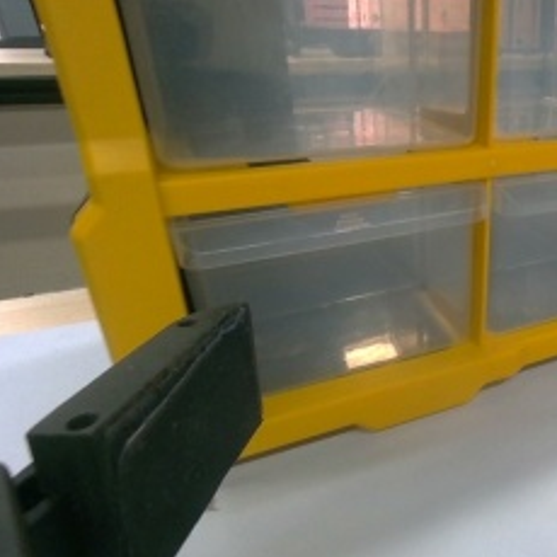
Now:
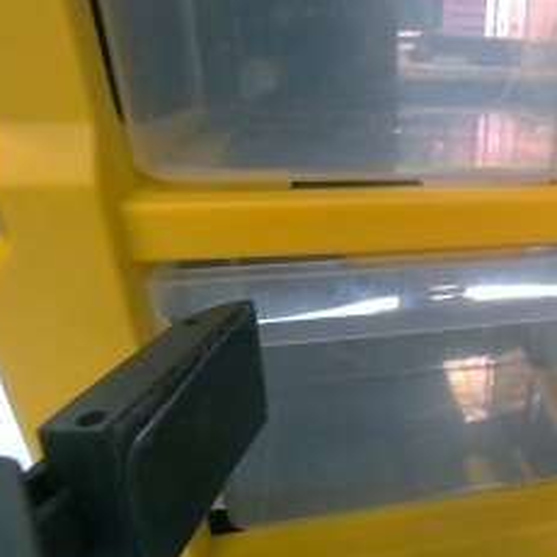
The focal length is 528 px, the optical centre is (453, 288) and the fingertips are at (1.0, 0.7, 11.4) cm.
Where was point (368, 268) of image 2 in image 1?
[303, 211]
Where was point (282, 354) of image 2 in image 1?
[256, 266]
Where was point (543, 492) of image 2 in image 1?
[433, 357]
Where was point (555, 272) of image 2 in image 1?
[415, 204]
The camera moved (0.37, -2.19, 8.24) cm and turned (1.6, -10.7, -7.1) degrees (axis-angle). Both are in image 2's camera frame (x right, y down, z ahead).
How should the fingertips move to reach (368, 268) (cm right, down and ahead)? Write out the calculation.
Match in image 1: (303, 211)
Lens distortion: small
Corrected for the turn = (303, 211) rotated by (-1.6, 10.7, 7.1) degrees = (415, 217)
Disparity in y = 217 − 268 = -51 px
Pixels from centre = 217 − 288 = -71 px
Depth = (focal length × move down − pixels from centre × move ahead) ÷ disparity = (528 × (-2.19) − (-71) × 8.24) ÷ (-51) = (-1156.32 − (-585.04)) ÷ (-51) = -571.28 ÷ (-51) = 11.2 cm
Right of the camera = (x − centre x) × depth ÷ focal length = (368 − 453) × 11.2 ÷ 528 = -1.8 cm
Down from the camera = (y − centre y) × depth ÷ focal length = (268 − 288) × 11.2 ÷ 528 = -0.4 cm
From the fingertips = (right, down, depth) − fingertips = (-1.8, -0.4, 11.2) − (1.0, 0.7, 11.4) = (-2.8, -1.1, -0.2) cm
Would the fingertips close on that exact spot? maybe
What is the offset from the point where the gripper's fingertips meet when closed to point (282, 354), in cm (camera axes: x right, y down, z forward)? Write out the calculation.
Match in image 1: (256, 266)
Lens distortion: small
Corrected for the turn = (256, 266) rotated by (-1.6, 10.7, 7.1) degrees = (365, 264)
Disparity in y = 264 − 354 = -90 px
Pixels from centre = 264 − 288 = -24 px
Depth = (focal length × move down − pixels from centre × move ahead) ÷ disparity = (528 × (-2.19) − (-24) × 8.24) ÷ (-90) = (-1156.32 − (-197.76)) ÷ (-90) = -958.56 ÷ (-90) = 10.7 cm
Right of the camera = (x − centre x) × depth ÷ focal length = (282 − 453) × 10.7 ÷ 528 = -3.5 cm
Down from the camera = (y − centre y) × depth ÷ focal length = (354 − 288) × 10.7 ÷ 528 = 1.3 cm
From the fingertips = (right, down, depth) − fingertips = (-3.5, 1.3, 10.7) − (1.0, 0.7, 11.4) = (-4.5, 0.6, -0.7) cm
Would the fingertips close on that exact spot? maybe
